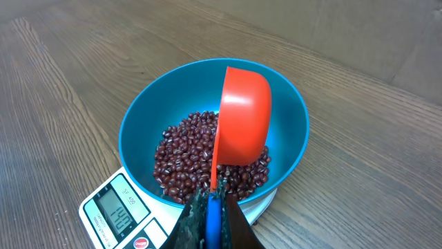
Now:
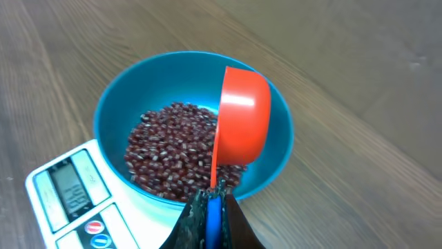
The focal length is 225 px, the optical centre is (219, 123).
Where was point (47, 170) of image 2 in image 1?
[93, 198]
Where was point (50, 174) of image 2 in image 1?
[96, 201]
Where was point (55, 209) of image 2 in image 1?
[105, 231]
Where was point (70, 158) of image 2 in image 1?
[110, 184]
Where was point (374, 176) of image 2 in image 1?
[420, 144]
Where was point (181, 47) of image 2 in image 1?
[190, 60]
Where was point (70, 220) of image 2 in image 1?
[119, 240]
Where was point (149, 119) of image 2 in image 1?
[170, 134]
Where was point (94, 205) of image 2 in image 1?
[137, 223]
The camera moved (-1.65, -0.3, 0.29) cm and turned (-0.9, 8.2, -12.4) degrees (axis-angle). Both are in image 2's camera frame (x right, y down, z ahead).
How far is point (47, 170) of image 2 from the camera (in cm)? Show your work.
In image 1: (93, 198)
Lens distortion: small
Corrected for the turn = (93, 198) rotated by (0.9, -8.2, 12.4) degrees = (33, 166)
Disparity in x = 33 - 47 = -14 px
Pixels from centre = 33 - 219 = -186 px
Depth = (focal length * move right - pixels from centre * move ahead) / disparity = (225 * (-1.65) - (-186) * 0.29) / (-14) = (-371.25 - (-53.94)) / (-14) = -317.31 / (-14) = 22.7 cm
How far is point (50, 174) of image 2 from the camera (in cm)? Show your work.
In image 1: (96, 201)
Lens distortion: small
Corrected for the turn = (96, 201) rotated by (0.9, -8.2, 12.4) degrees = (36, 170)
Disparity in x = 36 - 50 = -14 px
Pixels from centre = 36 - 219 = -183 px
Depth = (focal length * move right - pixels from centre * move ahead) / disparity = (225 * (-1.65) - (-183) * 0.29) / (-14) = (-371.25 - (-53.07)) / (-14) = -318.18 / (-14) = 22.7 cm
